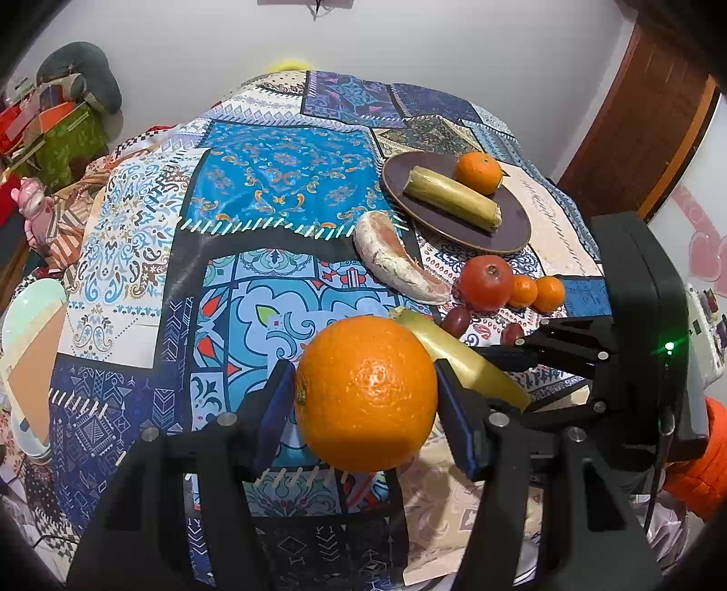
Find a plate. Give the pixel, then the depth in mm. -> (513, 227), 300 millimetres
Locate the tablecloth with one point. -> (281, 182)
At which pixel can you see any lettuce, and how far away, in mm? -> I can't spot any lettuce.
Can you see whether the surface at (252, 371) or the surface at (390, 196) is farther from the camera? -> the surface at (390, 196)
